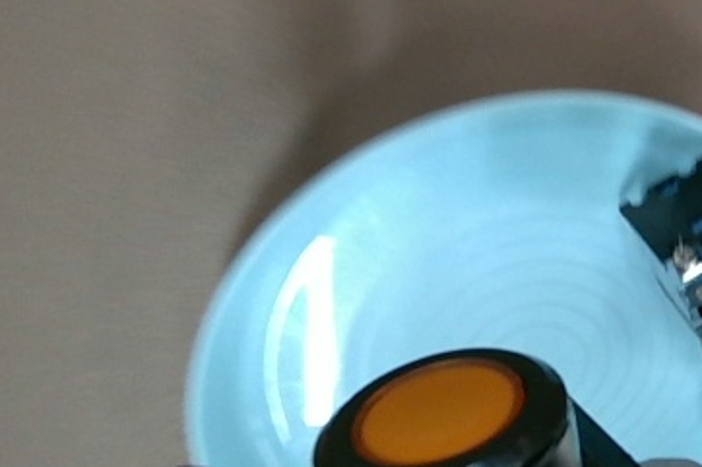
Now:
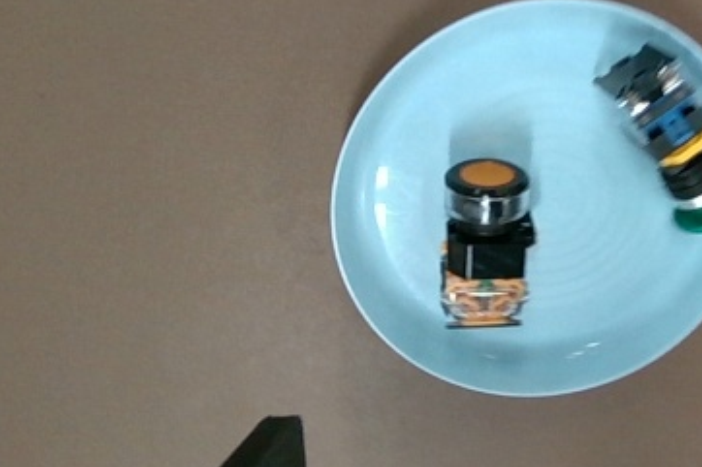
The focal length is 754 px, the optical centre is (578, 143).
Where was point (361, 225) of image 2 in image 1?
[247, 410]
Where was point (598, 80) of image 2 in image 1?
[627, 209]
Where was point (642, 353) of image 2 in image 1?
out of view
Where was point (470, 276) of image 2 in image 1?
out of view
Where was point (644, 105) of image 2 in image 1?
[701, 268]
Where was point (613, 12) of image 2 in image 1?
[658, 116]
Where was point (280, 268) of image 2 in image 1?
[118, 463]
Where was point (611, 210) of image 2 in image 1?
[625, 381]
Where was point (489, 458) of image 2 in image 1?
out of view
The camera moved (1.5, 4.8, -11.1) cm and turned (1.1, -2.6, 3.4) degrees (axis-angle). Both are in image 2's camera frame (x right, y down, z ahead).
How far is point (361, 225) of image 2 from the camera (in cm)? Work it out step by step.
Same point in image 1: (247, 410)
Lens distortion: small
Without the rotation = (247, 410) rotated by (-1.1, 2.6, -3.4) degrees = (301, 439)
Shift in y = 439 - 225 = 214 px
Pixels from centre = 439 - 143 = 296 px
Depth = (focal length * move down - pixels from centre * move ahead) / shift = (754 * 4.8 - 296 * (-11.1)) / 214 = (3619.2 - (-3285.6)) / 214 = 6904.8 / 214 = 32.3 cm
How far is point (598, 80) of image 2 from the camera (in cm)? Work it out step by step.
Same point in image 1: (627, 209)
Lens distortion: small
Without the rotation = (627, 209) rotated by (-1.1, 2.6, -3.4) degrees = (666, 220)
Shift in y = 220 - 80 = 140 px
Pixels from centre = 220 - 143 = 77 px
Depth = (focal length * move down - pixels from centre * move ahead) / shift = (754 * 4.8 - 77 * (-11.1)) / 140 = (3619.2 - (-854.7)) / 140 = 4473.9 / 140 = 32.0 cm
